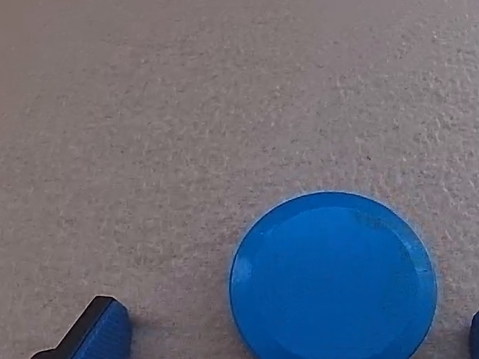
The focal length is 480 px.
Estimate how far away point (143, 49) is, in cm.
16.6
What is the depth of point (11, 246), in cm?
12.5
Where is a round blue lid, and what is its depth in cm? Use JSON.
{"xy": [331, 288], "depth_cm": 10.9}
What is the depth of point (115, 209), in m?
0.132
